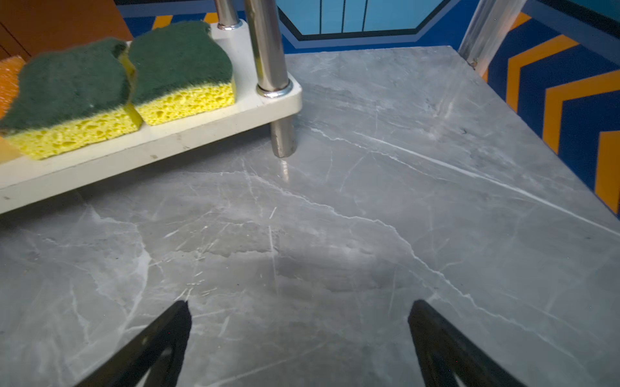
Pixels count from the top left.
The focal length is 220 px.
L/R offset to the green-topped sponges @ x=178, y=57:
left: 9.5 cm
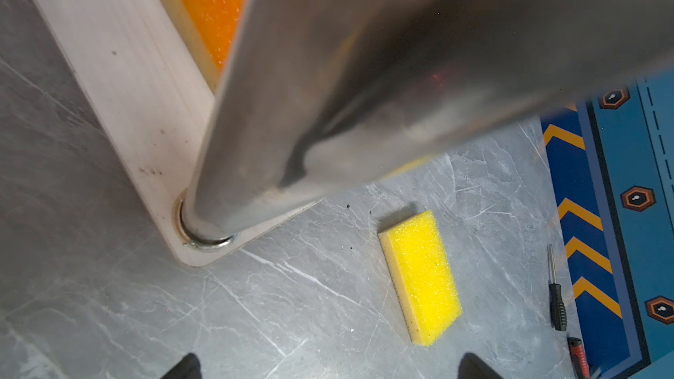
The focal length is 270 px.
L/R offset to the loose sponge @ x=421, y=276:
right: 9.4 cm
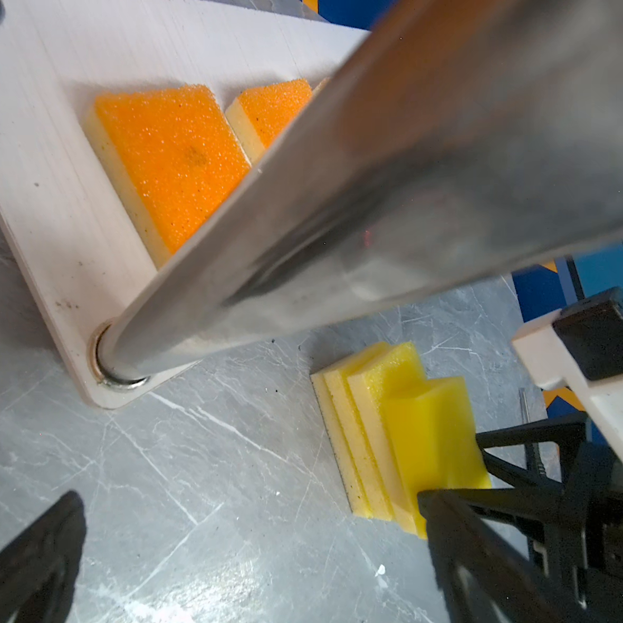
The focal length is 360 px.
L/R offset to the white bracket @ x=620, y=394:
right: 17.1 cm
